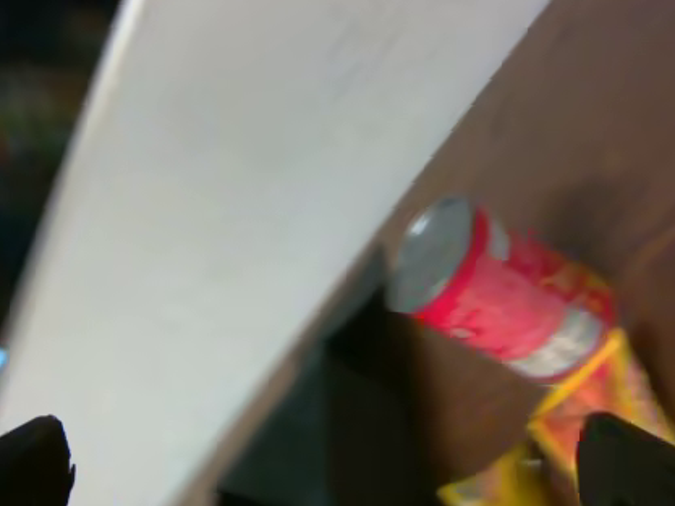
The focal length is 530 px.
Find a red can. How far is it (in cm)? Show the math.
Position in the image: (473, 285)
Edges: (472, 347), (528, 239)
Span in pixels = sqrt((528 - 472)^2 + (347 - 239)^2) = 122 px
Real span: about 6.1 cm
Depth = focal length * real span / span in pixels = 530 * 6.1 / 122 = 26.5 cm
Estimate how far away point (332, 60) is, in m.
0.57
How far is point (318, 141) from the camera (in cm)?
61.4
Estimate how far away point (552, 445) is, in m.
0.25
